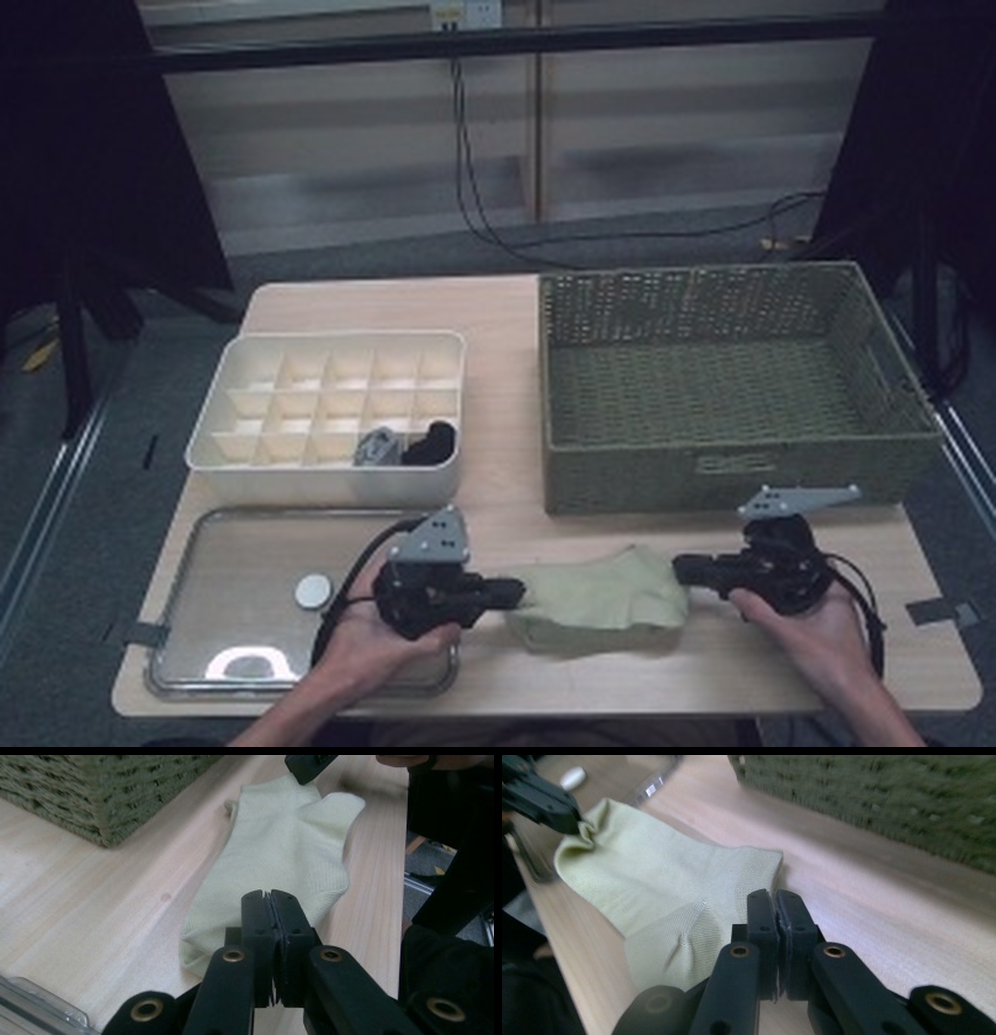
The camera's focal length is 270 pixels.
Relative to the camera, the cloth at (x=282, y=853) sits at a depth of 146 millimetres.
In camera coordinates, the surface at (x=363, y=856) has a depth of 228 millimetres.
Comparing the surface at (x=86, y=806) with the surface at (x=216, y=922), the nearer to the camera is the surface at (x=216, y=922).
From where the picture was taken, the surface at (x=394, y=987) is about 160 millimetres away.
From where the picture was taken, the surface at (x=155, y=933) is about 147 millimetres away.
